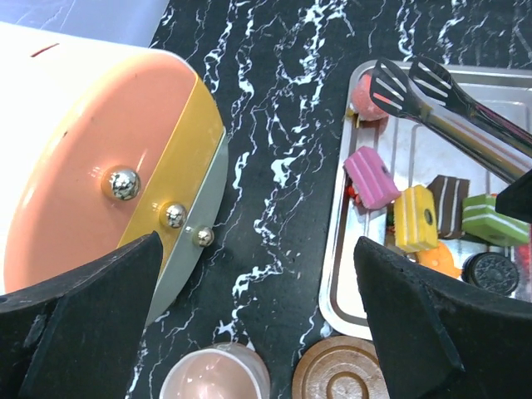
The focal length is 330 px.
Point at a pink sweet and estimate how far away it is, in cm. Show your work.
Position in the image: (366, 169)
Opposite edges: (356, 151), (385, 205)
Span in the image = √((385 − 356)² + (205 − 151)²) = 61 px
Physical span ≈ 6.9 cm
Distance = focal length × physical span / span in the image = 330 × 6.9 / 61 = 37.3 cm
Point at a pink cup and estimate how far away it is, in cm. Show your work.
Position in the image: (222, 370)
Opposite edges: (170, 371), (267, 371)
Span in the image = 267 − 170 = 97 px
Physical span ≈ 9.2 cm
Distance = focal length × physical span / span in the image = 330 × 9.2 / 97 = 31.3 cm
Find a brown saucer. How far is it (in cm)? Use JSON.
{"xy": [338, 369], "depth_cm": 32.9}
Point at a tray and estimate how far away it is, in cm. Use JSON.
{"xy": [405, 145], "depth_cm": 40.1}
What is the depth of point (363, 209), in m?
0.383
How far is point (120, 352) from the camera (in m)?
0.108
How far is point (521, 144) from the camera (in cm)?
21.9
